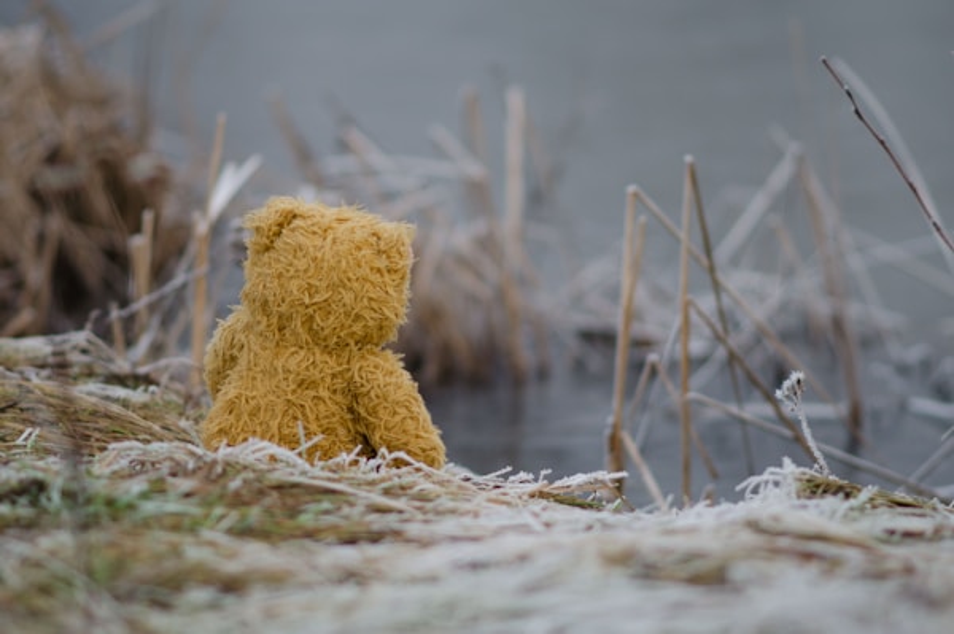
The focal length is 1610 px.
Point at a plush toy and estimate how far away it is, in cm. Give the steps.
Position in the image: (320, 339)
Endpoints: (317, 205), (320, 456)
Apparent size = √((320 − 317)² + (456 − 205)²) = 251 px
Physical size ≈ 17.6 cm
Depth = focal length × physical size ÷ apparent size = 1610 × 17.6 ÷ 251 = 112.9 cm
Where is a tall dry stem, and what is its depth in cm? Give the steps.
Position in the image: (686, 339)
Endpoints: (686, 158), (686, 501)
Apparent size = 501 − 158 = 343 px
Physical size ≈ 31.3 cm
Depth = focal length × physical size ÷ apparent size = 1610 × 31.3 ÷ 343 = 146.9 cm
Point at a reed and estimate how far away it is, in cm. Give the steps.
Position in the image: (625, 336)
Endpoints: (619, 485), (635, 189)
Apparent size = √((635 − 619)² + (485 − 189)²) = 296 px
Physical size ≈ 26.4 cm
Depth = focal length × physical size ÷ apparent size = 1610 × 26.4 ÷ 296 = 143.6 cm
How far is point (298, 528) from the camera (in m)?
0.919
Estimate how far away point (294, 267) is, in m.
1.108
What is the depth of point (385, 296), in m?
1.123
